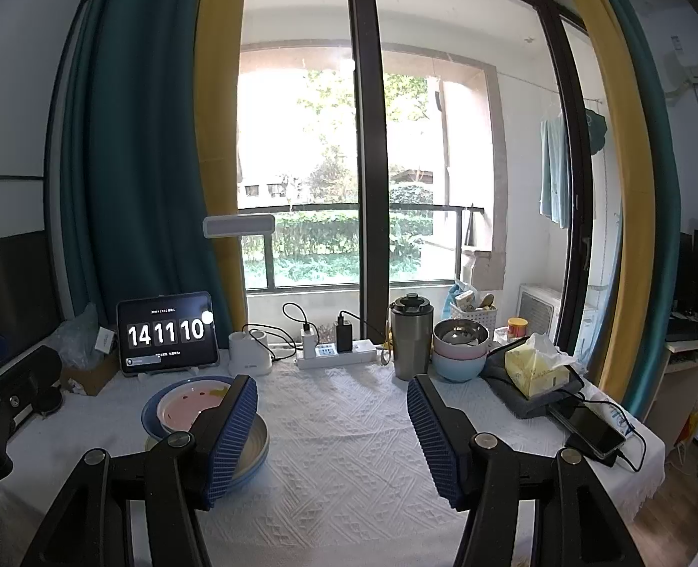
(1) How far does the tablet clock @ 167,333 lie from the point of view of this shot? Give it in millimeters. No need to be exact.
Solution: 622
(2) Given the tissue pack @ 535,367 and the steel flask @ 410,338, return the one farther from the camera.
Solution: steel flask
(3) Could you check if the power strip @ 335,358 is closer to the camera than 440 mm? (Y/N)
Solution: N
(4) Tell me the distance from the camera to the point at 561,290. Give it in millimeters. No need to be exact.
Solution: 2209
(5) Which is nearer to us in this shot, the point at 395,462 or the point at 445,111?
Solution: point at 395,462
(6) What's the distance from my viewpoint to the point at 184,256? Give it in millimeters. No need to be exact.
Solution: 653
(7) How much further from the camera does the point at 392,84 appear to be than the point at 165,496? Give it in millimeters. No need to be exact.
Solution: 1925
